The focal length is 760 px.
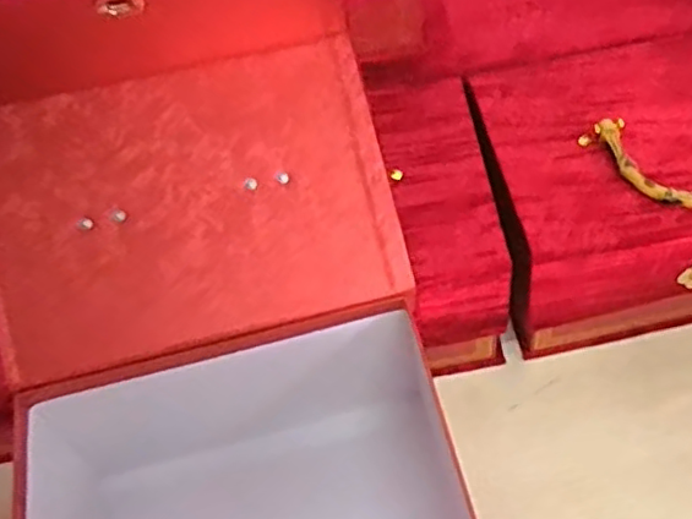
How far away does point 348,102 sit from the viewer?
1.885ft

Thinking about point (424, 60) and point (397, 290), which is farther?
point (424, 60)

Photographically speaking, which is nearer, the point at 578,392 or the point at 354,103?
the point at 354,103

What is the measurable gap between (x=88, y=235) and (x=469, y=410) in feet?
1.148

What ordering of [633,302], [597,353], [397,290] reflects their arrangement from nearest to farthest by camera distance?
[397,290], [633,302], [597,353]

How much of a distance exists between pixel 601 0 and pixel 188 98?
0.421 meters

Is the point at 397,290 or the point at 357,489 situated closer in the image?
the point at 397,290

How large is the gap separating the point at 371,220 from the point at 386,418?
188 millimetres

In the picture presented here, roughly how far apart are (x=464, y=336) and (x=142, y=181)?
280 millimetres

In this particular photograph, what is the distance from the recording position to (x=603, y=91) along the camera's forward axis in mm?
659

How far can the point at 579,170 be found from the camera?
0.605m

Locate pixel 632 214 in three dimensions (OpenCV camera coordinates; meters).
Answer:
(0.227, -0.036, 0.574)

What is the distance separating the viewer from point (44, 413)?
0.621 meters

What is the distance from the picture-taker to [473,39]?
0.709m

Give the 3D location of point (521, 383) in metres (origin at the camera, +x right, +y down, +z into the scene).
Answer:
(0.166, 0.117, 0.695)

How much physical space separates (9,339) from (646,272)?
0.488 meters

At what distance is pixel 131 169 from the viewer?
58.4 cm

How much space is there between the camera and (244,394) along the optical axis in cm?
66.2

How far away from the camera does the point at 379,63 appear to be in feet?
2.239

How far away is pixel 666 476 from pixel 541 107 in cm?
34.3

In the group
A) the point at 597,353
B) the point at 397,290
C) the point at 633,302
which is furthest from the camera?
the point at 597,353

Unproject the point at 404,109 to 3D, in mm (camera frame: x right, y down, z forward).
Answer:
(53, -132, 667)

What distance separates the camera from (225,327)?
1.851 ft
